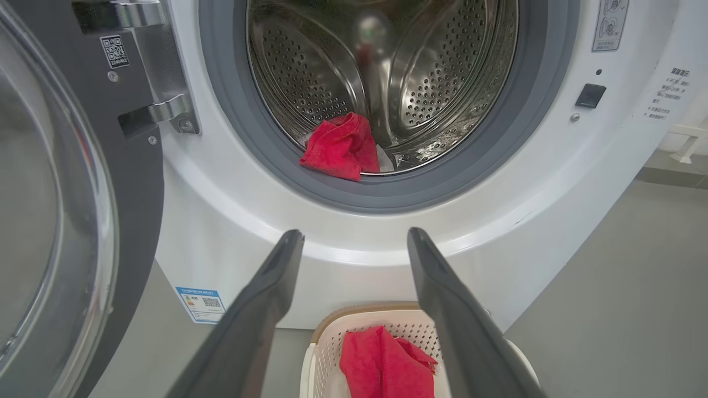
depth order the surface at (x=280, y=168) vs the surface at (x=410, y=131) - farther:
the surface at (x=410, y=131)
estimated depth of the surface at (x=208, y=263):
15 inches
farther of the surface at (x=177, y=168) and the surface at (x=328, y=349):
the surface at (x=328, y=349)
distance from the surface at (x=410, y=131) to the surface at (x=607, y=196):
15 inches
deeper of the surface at (x=607, y=196) and the surface at (x=397, y=330):
the surface at (x=397, y=330)
distance from the surface at (x=280, y=168) to the surface at (x=397, y=330):
13 inches
